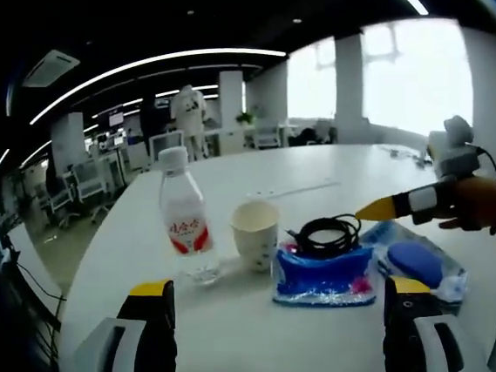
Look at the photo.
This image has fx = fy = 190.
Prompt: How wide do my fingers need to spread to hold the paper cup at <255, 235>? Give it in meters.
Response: 0.054 meters

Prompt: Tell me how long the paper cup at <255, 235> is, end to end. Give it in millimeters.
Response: 100 millimeters

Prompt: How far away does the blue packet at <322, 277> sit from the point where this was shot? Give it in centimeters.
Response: 22.1 centimeters

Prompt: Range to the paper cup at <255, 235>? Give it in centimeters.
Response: 20.8 centimeters

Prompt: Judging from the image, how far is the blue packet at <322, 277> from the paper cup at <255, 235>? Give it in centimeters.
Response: 10.3 centimeters

